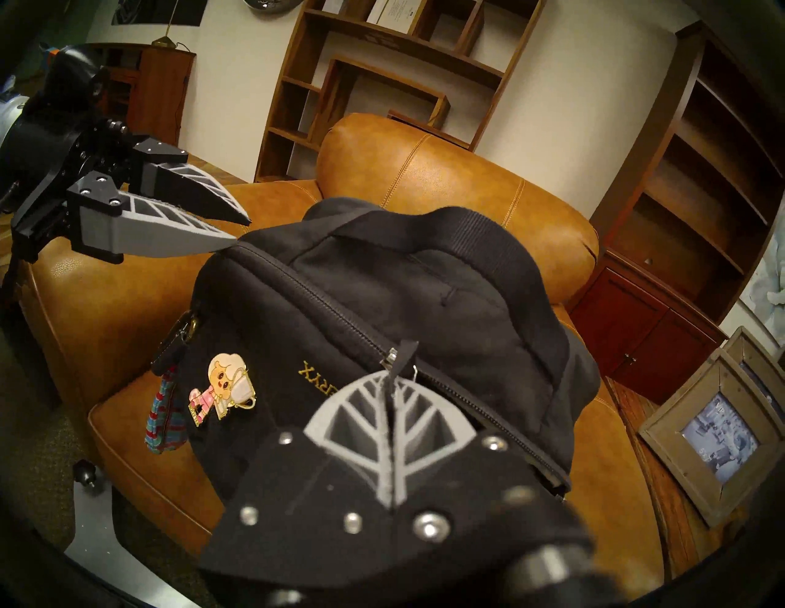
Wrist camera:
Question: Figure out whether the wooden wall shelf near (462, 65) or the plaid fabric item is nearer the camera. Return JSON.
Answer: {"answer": "plaid fabric item"}

